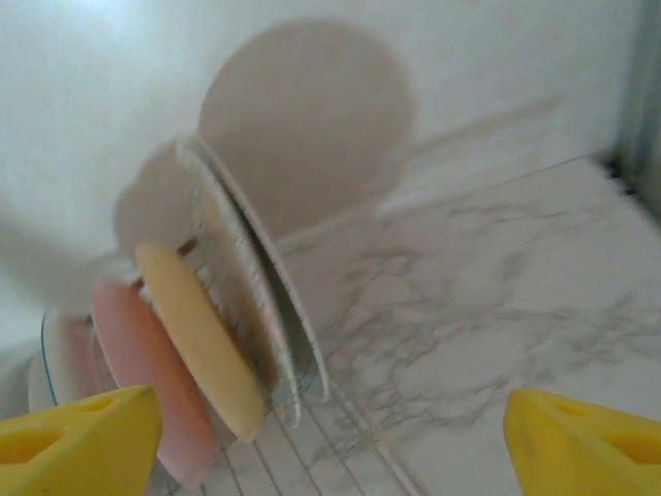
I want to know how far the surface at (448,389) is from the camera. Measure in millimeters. 373mm.
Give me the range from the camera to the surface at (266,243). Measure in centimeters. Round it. 24cm.
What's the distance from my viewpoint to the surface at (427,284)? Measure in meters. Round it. 0.45m.
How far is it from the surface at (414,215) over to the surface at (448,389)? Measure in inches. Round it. 9in.
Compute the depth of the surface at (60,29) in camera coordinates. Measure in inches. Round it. 13in.
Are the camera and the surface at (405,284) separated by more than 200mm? Yes.
